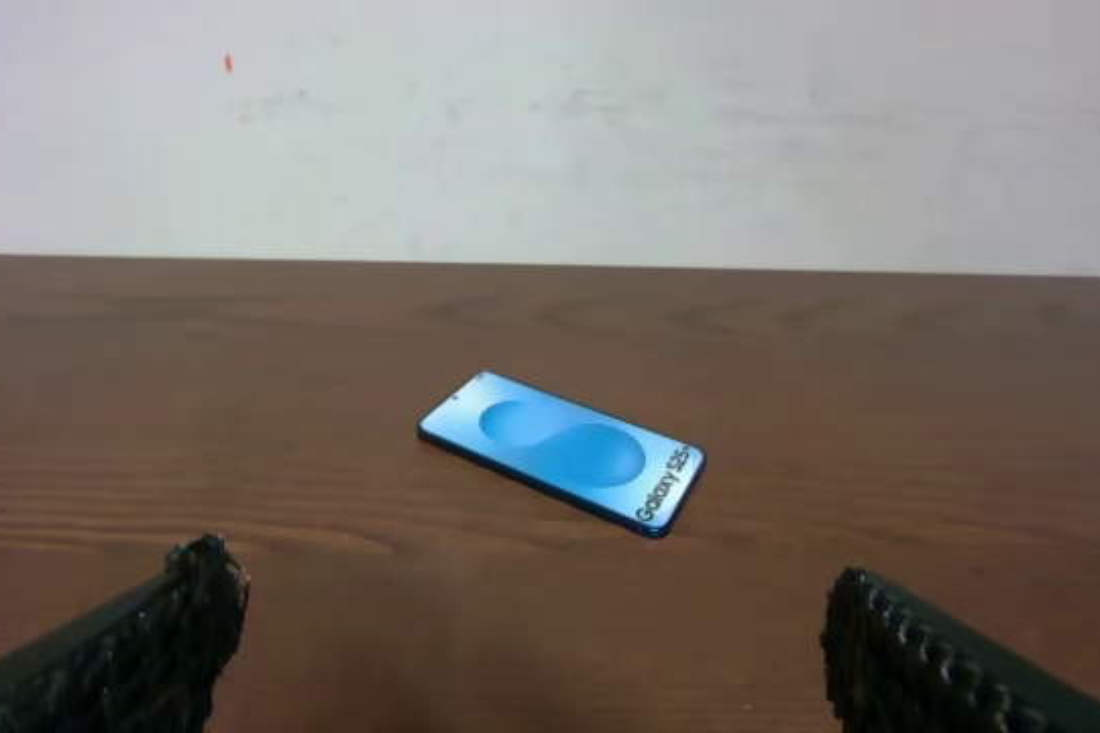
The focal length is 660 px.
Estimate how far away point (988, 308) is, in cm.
58.9
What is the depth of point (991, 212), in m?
0.630
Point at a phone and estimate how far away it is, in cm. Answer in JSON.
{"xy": [612, 467], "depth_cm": 37.1}
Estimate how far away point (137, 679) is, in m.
0.076
